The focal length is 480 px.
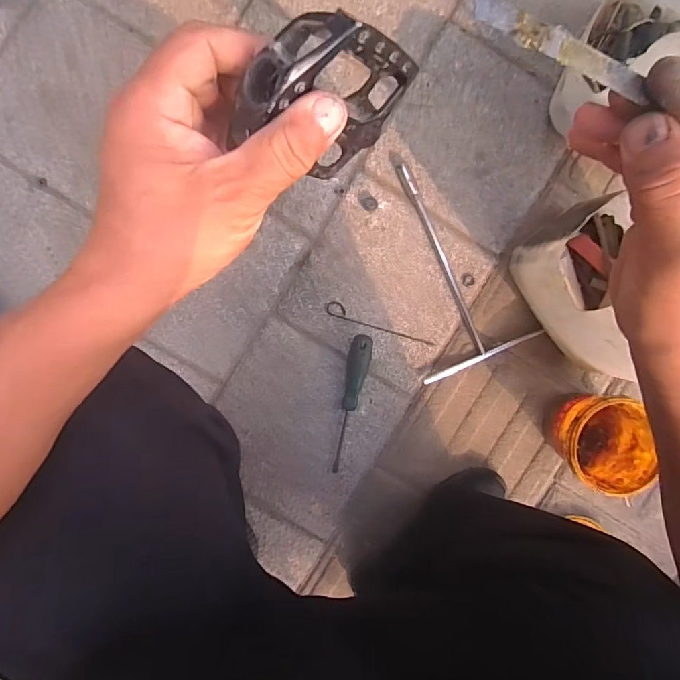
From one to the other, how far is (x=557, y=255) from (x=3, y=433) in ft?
1.716

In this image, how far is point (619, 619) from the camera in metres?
0.316

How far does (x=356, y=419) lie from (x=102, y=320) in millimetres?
512

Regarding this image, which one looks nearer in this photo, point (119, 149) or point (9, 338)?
point (119, 149)

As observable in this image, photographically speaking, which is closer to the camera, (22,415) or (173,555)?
(22,415)

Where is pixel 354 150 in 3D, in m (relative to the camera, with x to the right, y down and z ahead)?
(0.009, -0.116, 0.287)

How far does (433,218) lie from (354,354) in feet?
0.752

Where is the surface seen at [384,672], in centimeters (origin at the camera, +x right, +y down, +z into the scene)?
(3.8, 27.6, 40.4)

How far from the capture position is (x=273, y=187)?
229 mm

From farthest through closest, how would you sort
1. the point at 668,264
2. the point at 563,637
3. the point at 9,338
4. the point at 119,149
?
the point at 563,637
the point at 9,338
the point at 119,149
the point at 668,264

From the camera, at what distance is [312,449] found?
0.716 metres

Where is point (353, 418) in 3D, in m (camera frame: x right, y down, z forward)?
(0.021, 0.116, 0.714)

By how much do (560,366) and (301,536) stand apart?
18.34 inches

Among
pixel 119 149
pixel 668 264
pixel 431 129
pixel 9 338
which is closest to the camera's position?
pixel 668 264

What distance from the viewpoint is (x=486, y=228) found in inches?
26.84

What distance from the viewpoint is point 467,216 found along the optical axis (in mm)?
681

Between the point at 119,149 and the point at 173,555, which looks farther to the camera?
the point at 173,555

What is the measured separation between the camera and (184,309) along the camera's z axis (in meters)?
0.707

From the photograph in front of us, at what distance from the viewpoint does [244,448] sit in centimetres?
72.1

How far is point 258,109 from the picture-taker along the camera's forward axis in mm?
222

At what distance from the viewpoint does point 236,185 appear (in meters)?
0.223

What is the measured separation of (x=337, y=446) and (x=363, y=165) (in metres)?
0.417

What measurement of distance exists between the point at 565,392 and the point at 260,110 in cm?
63.7
